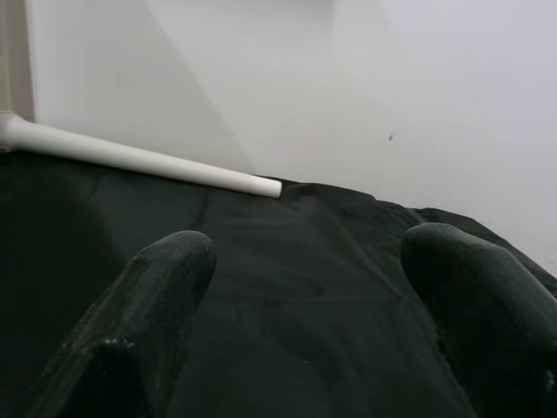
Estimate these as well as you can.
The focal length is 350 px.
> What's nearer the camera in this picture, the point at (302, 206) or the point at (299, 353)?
the point at (299, 353)
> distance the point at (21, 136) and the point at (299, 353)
45.3 centimeters
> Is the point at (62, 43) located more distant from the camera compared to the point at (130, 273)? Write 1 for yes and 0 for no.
1
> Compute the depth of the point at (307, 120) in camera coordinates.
53.0 centimeters
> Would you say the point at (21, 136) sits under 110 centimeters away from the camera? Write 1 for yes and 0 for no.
1
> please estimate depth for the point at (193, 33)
48.1 centimeters
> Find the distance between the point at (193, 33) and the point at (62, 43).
18.0 centimeters
